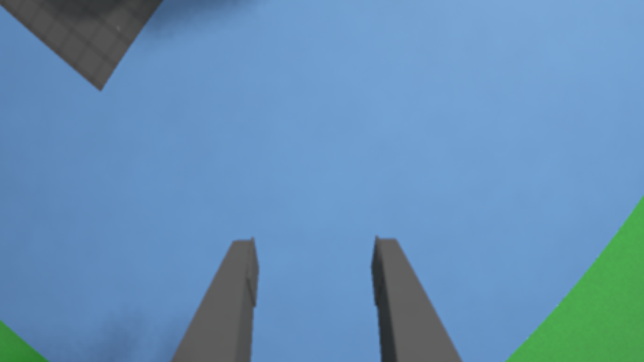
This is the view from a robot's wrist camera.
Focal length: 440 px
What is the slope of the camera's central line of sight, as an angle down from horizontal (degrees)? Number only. 78
